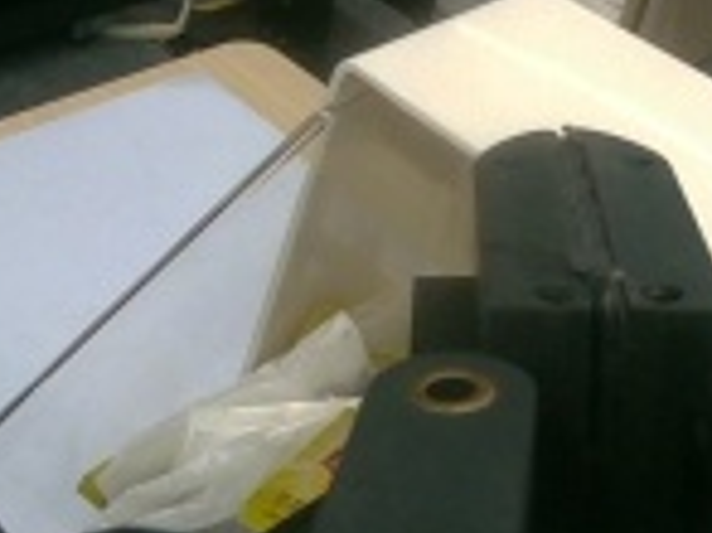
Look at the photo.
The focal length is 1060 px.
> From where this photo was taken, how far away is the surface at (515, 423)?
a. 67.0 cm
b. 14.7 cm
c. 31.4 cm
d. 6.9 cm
d
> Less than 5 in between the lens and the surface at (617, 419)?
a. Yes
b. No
a
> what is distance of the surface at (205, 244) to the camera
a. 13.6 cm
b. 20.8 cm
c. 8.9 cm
b
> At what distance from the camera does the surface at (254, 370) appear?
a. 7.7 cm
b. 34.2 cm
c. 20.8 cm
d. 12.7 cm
c
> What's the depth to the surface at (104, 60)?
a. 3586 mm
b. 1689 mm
b
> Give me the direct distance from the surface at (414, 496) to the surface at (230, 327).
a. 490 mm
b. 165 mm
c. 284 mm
b
